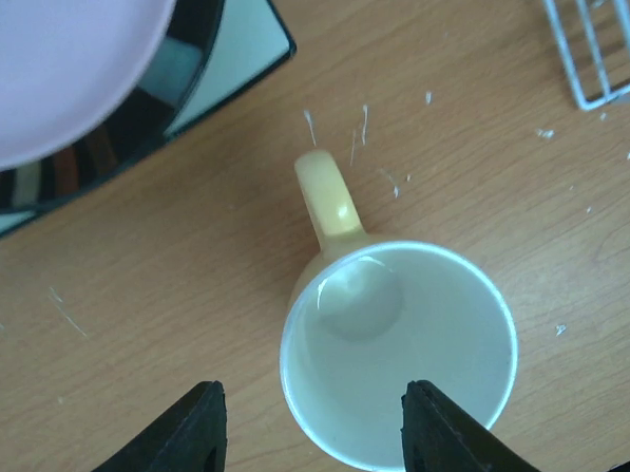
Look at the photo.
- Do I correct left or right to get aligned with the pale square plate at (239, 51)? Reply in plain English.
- Relative to my fingers, the pale square plate at (239, 51) is on my left.
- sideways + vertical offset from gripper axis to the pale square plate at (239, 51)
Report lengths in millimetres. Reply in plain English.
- To center the pale square plate at (239, 51) on the tool axis, the gripper moves 36 mm to the left and 78 mm up.
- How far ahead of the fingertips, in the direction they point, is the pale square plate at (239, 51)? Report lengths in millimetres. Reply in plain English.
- Only counting the approach direction, the pale square plate at (239, 51) is forward of the fingertip plane by 150 mm.
